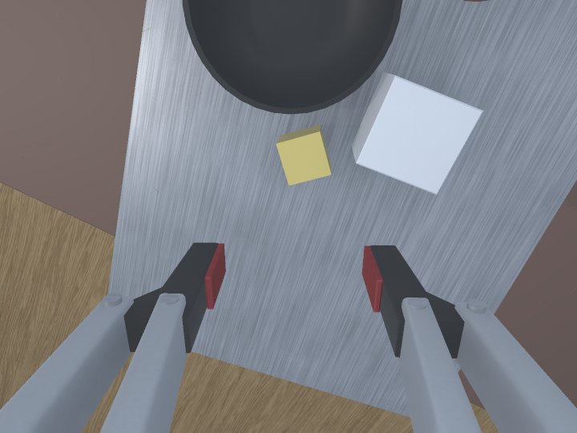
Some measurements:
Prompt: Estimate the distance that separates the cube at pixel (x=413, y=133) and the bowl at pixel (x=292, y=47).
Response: ~0.080 m

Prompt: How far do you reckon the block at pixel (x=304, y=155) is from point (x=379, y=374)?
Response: ~0.179 m

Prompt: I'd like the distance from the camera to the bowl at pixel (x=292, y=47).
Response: ~0.209 m

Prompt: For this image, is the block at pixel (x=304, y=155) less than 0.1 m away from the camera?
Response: no

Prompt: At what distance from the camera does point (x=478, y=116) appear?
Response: ~0.177 m

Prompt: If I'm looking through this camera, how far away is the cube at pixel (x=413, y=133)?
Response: ~0.182 m

